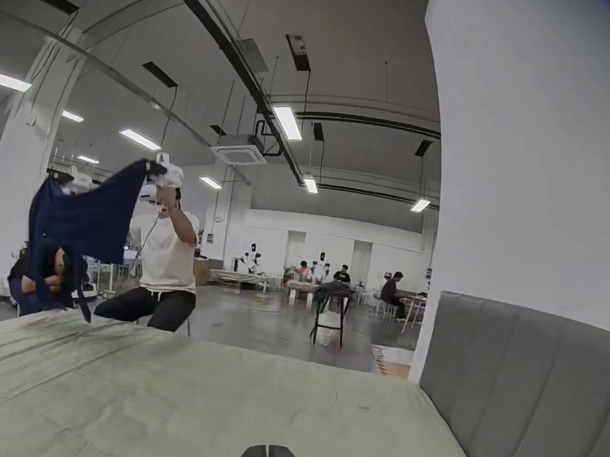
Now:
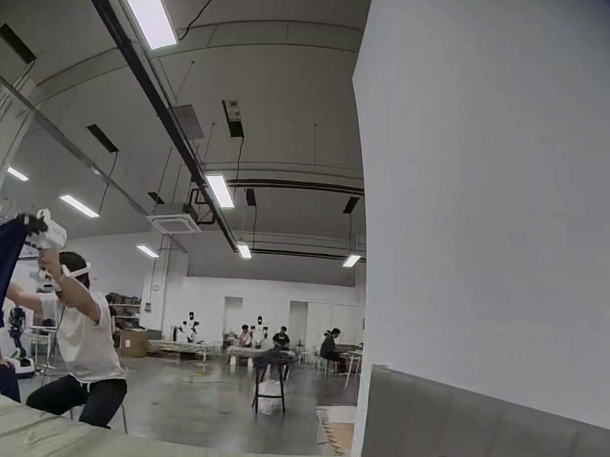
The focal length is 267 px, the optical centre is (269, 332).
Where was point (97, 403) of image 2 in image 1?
[165, 313]
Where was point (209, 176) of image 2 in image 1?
[276, 107]
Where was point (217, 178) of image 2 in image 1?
[285, 110]
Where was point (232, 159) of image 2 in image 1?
[299, 92]
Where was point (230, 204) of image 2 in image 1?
[297, 136]
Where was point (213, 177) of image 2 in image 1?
[280, 108]
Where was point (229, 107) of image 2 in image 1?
[294, 41]
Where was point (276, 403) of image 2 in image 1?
[335, 335]
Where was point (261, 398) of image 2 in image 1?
[320, 328]
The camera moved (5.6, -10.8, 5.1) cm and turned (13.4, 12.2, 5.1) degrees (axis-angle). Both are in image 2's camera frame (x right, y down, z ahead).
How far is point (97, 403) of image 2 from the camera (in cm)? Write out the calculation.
In image 1: (165, 313)
Lens distortion: too large to triangulate
Estimated depth ≈ 115.3 cm
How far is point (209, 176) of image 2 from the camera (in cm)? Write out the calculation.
In image 1: (276, 107)
Lens distortion: too large to triangulate
Estimated depth ≈ 383.1 cm
